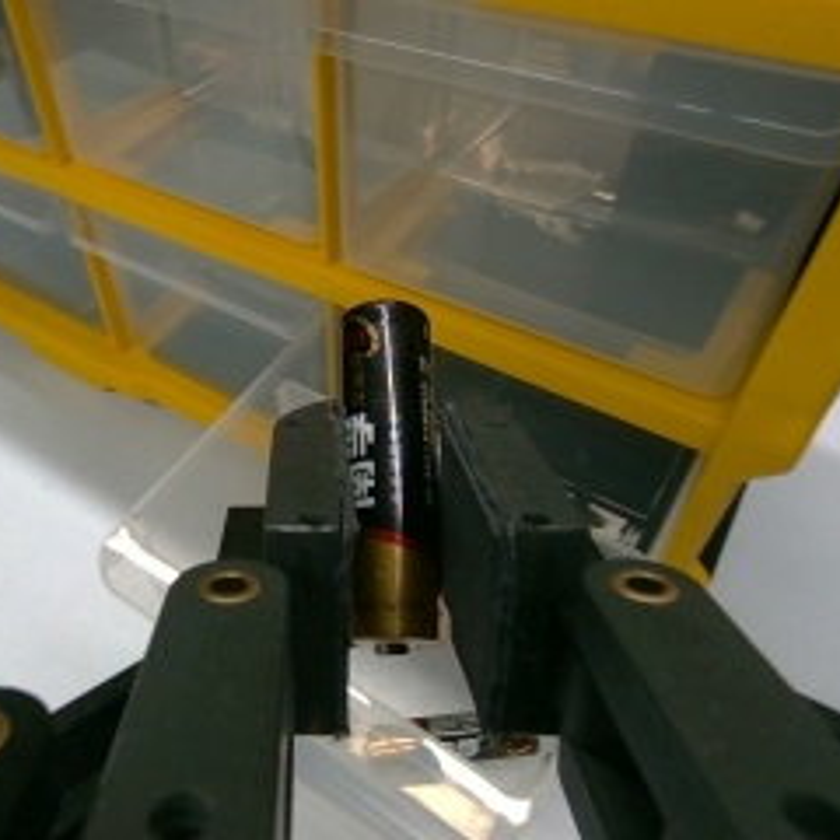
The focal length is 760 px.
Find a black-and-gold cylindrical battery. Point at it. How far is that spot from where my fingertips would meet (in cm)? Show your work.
Where the fingertips would meet: at (384, 464), depth ≈ 11.2 cm
Black-and-gold cylindrical battery: at (390, 463), depth ≈ 8.8 cm
Forward = object depth - fingertip depth = 8.8 - 11.2 = -2.4 cm
Right of the fingertips ≈ -0.1 cm
Down from the fingertips ≈ -0.1 cm
Straight-line distance = √(forward² + right² + down²) = √((-2.4)² + (-0.1)² + (-0.1)²) = 2.4 cm
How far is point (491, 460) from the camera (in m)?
0.077
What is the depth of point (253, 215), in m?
0.243
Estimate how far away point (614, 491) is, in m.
0.217
